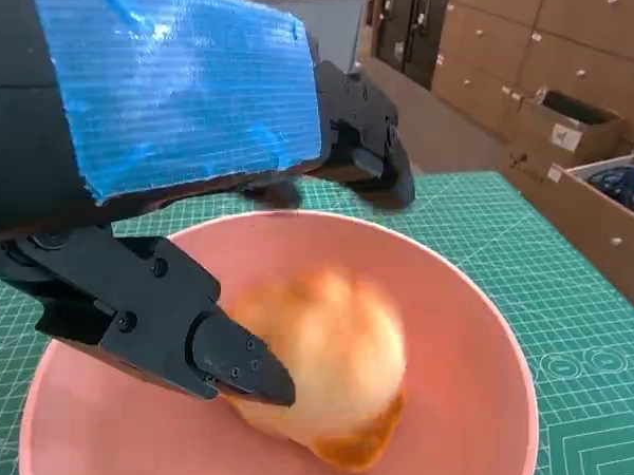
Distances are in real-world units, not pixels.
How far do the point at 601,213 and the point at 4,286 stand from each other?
153.0 cm

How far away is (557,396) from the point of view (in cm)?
26.6

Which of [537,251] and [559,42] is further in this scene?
[559,42]

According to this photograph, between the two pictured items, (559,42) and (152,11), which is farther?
(559,42)

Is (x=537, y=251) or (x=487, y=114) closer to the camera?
(x=537, y=251)

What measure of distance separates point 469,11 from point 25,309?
2397 millimetres

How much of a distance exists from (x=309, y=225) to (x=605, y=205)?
1.395 m

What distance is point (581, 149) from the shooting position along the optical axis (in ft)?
4.829

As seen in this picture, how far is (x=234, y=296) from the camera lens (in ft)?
0.796

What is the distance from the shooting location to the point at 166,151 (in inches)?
2.52

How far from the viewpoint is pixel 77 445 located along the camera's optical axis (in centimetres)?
15.8

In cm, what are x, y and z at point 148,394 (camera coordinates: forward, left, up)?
(20.3, 8.3, -7.7)

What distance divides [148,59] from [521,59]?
2.193m

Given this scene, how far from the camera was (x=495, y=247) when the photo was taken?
387 mm

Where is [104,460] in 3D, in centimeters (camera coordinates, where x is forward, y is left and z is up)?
(16.6, 8.6, -9.0)

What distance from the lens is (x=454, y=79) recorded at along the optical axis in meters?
2.292

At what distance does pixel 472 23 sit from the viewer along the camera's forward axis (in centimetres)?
209.7
